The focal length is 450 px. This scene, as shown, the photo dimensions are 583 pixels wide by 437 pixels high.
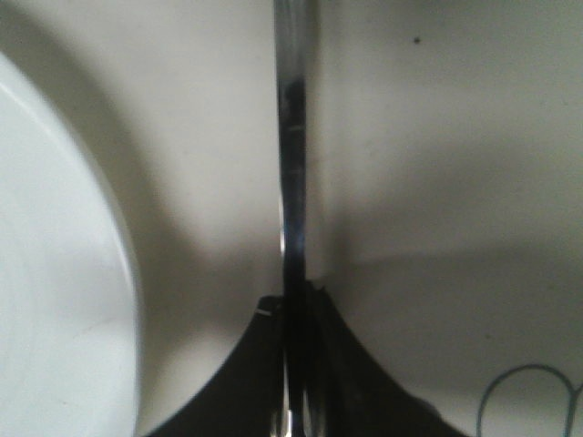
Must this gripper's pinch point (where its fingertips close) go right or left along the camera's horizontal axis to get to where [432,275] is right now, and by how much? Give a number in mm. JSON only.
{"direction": "right", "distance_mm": 36}

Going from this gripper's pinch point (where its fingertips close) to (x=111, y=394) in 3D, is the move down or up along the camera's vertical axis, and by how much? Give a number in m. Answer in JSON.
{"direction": "down", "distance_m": 0.019}

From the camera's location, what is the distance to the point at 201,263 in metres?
0.125

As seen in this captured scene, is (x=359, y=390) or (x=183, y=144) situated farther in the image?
(x=183, y=144)

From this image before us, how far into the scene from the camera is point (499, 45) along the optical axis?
0.359 ft

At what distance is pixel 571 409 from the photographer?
4.88 inches

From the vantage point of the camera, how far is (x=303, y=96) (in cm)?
11.4

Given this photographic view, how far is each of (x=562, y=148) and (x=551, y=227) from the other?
2.0 centimetres

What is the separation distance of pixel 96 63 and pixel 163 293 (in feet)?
0.211

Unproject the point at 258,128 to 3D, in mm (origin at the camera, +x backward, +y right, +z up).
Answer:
(-118, -8, 21)

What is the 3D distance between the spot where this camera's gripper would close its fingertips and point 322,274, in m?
0.017

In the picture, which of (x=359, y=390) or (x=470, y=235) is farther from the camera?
(x=470, y=235)

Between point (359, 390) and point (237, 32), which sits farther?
point (237, 32)

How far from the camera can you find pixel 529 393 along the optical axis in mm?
124

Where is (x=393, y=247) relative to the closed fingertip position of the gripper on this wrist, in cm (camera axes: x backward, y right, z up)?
(-0.4, 2.5, 2.1)

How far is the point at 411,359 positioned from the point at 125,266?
0.268ft

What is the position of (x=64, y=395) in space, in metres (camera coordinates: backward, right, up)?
(-0.134, -0.066, -0.055)

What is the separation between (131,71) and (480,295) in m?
0.109

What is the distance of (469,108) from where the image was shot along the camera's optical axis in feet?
0.370

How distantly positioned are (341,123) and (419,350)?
2.60 inches

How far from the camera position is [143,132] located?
12.0 cm

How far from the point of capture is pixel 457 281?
0.121 meters

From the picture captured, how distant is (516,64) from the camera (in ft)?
0.361

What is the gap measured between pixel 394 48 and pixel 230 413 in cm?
9.1

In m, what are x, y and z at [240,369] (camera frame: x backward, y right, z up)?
(-0.079, -0.009, -0.028)
